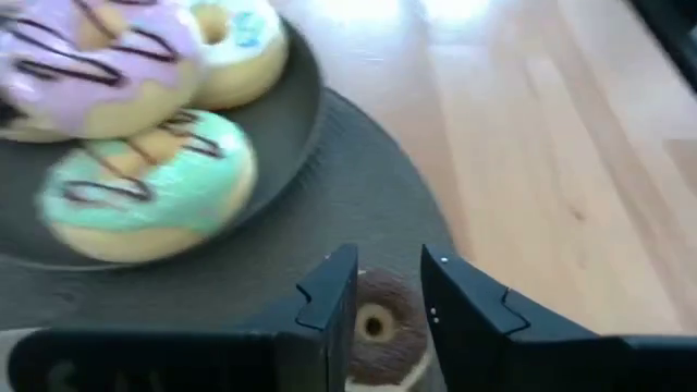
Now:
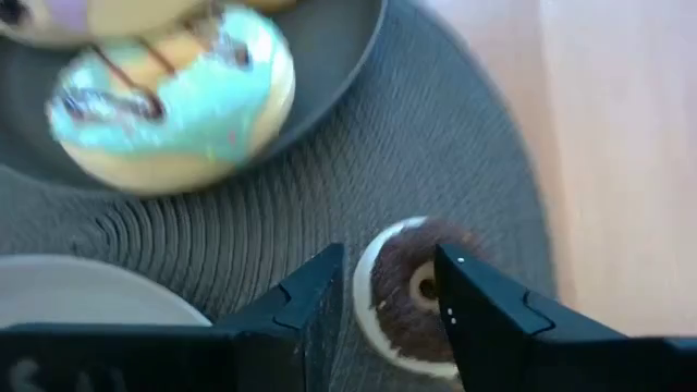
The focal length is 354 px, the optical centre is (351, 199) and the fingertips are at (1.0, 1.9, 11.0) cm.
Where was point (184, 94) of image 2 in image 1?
[167, 179]
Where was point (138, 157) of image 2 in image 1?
[129, 232]
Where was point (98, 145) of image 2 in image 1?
[92, 224]
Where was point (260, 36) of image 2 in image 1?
[225, 132]
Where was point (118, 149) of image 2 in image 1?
[110, 227]
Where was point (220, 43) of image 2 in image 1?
[194, 138]
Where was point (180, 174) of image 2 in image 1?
[162, 244]
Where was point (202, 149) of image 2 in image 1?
[181, 223]
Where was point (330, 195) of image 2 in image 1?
[289, 256]
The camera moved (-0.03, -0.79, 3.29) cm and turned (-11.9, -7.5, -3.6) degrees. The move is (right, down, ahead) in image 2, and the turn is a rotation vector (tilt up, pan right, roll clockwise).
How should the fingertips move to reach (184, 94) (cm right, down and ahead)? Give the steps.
In image 1: (167, 179)
Lens distortion: small
Corrected for the turn = (167, 179) rotated by (11.9, 7.5, 3.6) degrees = (221, 97)
Parallax in x = 221 - 184 = 37 px
Pixels from centre = 221 - 351 = -130 px
Depth = (focal length · move right - pixels from centre · move ahead) / parallax = (354 · (-0.03) - (-130) · 3.29) / 37 = (-10.62 - (-427.7)) / 37 = 417.08 / 37 = 11.3 cm
Right of the camera = (x - centre x) · depth / focal length = (184 - 351) · 11.3 / 354 = -5.3 cm
Down from the camera = (y - centre y) · depth / focal length = (94 - 199) · 11.3 / 354 = -3.4 cm
Offset = (right, down, depth) - fingertips = (-5.3, -3.4, 11.3) - (1.0, 1.9, 11.0) = (-6.3, -5.3, 0.3) cm
Between the fingers? no
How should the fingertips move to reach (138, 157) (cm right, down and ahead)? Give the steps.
In image 1: (129, 232)
Lens distortion: small
Corrected for the turn = (129, 232) rotated by (11.9, 7.5, 3.6) degrees = (189, 147)
Parallax in x = 189 - 138 = 51 px
Pixels from centre = 189 - 351 = -162 px
Depth = (focal length · move right - pixels from centre · move ahead) / parallax = (354 · (-0.03) - (-162) · 3.29) / 51 = (-10.62 - (-532.98)) / 51 = 522.36 / 51 = 10.2 cm
Right of the camera = (x - centre x) · depth / focal length = (138 - 351) · 10.2 / 354 = -6.1 cm
Down from the camera = (y - centre y) · depth / focal length = (157 - 199) · 10.2 / 354 = -1.2 cm
Offset = (right, down, depth) - fingertips = (-6.1, -1.2, 10.2) - (1.0, 1.9, 11.0) = (-7.1, -3.1, -0.8) cm
Between the fingers? no
